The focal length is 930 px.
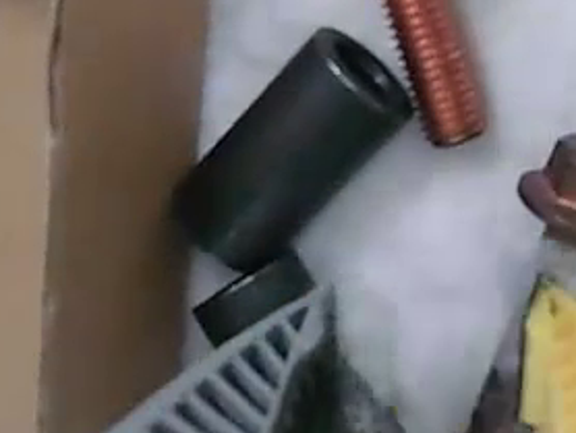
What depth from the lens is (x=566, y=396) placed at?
0.10 m

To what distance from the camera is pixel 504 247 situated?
0.15 metres

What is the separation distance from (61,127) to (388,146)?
53 millimetres

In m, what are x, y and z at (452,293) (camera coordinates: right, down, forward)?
(0.027, 0.013, 0.151)

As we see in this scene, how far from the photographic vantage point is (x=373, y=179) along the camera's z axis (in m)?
0.15

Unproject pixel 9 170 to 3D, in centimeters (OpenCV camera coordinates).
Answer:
(-5.0, -0.8, 17.5)

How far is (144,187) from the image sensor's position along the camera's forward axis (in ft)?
0.47

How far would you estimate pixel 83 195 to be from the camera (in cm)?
12.8

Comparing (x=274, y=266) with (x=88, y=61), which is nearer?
(x=88, y=61)

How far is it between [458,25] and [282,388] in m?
0.06

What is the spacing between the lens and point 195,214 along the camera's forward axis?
146mm

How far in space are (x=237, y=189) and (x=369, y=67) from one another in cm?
2.7

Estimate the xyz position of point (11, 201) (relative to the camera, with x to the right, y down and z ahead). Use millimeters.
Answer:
(-49, -3, 177)

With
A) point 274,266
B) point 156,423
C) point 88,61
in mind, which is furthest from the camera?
point 274,266

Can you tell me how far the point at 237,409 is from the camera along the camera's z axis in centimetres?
10.6

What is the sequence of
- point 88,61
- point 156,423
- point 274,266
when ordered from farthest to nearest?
1. point 274,266
2. point 88,61
3. point 156,423

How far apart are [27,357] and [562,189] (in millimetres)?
107

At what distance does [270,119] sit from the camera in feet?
0.45

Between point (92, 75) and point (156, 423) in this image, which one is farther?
point (92, 75)

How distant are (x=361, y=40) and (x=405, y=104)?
0.02 metres

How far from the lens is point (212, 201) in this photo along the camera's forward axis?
144 millimetres

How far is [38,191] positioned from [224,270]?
0.04m
